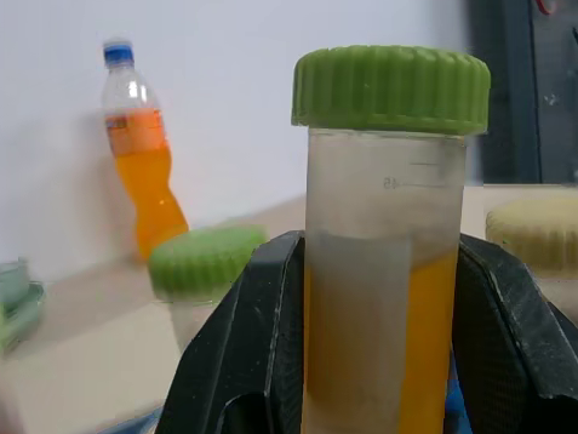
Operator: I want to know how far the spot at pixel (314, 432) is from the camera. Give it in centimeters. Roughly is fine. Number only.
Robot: 9
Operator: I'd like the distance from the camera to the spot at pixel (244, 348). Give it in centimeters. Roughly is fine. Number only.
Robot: 6
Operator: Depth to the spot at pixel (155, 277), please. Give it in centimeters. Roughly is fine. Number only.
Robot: 14
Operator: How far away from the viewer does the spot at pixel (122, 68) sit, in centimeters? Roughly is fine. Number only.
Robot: 53
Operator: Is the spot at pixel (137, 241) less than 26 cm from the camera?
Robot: No
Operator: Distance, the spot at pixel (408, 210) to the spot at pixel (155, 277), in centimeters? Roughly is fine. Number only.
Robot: 9
